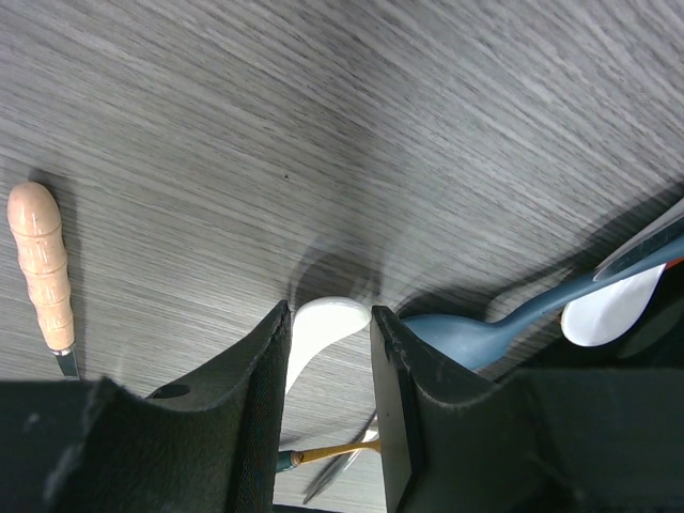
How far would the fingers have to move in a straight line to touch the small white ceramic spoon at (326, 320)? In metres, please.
0.004 m
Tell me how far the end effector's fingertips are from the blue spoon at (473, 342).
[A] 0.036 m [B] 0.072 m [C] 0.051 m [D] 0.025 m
C
